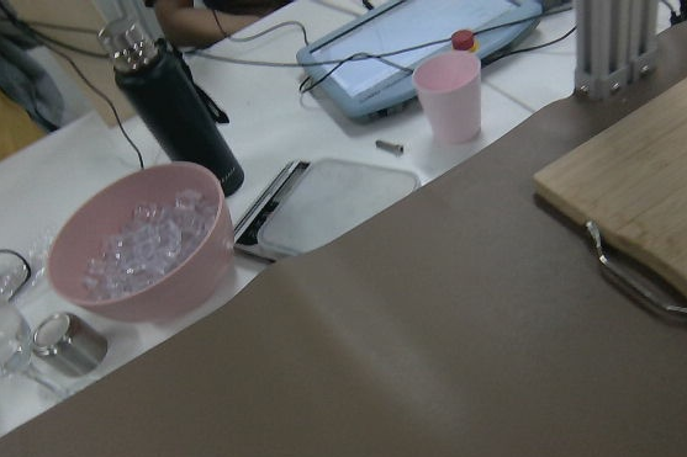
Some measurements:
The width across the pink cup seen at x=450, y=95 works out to 6.2 centimeters.
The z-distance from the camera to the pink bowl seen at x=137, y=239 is 57.8 centimeters.
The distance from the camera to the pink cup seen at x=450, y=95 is 55.8 centimeters.
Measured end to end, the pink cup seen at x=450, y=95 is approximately 9.8 centimeters.
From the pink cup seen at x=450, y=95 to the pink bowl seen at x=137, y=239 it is 34.3 centimeters.
